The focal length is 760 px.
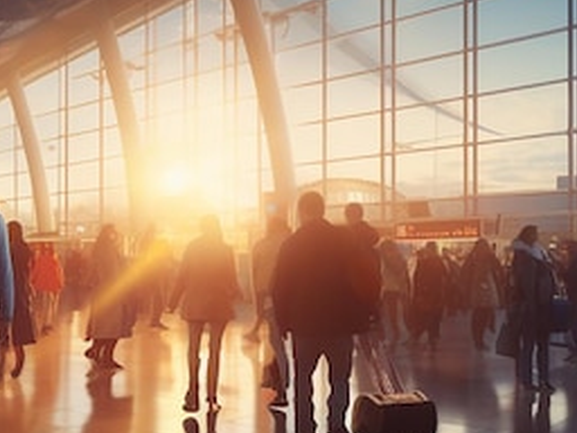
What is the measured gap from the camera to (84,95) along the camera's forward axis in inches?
1107

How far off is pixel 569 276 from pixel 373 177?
10533 millimetres

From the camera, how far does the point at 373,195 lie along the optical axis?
20.9m

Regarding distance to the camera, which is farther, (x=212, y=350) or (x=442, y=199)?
(x=442, y=199)

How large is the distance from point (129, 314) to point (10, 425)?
388 cm

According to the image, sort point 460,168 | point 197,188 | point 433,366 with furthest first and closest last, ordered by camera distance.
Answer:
point 197,188 → point 460,168 → point 433,366

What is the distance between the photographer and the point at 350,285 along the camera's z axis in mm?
5022

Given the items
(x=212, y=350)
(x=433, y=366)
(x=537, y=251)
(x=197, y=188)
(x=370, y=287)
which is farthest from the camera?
(x=197, y=188)

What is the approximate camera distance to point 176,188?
24.7m

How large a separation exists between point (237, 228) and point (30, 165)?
1065cm

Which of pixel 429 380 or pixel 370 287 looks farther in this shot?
pixel 429 380

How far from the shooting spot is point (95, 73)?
1085 inches

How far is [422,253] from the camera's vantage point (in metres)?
11.4

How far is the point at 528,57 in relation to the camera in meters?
18.7

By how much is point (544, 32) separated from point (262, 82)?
679 cm

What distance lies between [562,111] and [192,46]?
1150 cm

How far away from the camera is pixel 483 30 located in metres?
19.4

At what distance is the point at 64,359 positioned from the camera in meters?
8.99

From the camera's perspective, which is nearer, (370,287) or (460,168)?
(370,287)

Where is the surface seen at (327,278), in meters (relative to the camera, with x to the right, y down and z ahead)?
(0.24, 0.40, 5.01)

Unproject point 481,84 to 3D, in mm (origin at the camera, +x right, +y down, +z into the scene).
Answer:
(4534, -3163, 19351)

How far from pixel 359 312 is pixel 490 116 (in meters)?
15.1

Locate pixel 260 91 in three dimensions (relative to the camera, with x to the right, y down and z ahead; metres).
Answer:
(-0.80, -3.34, 20.59)
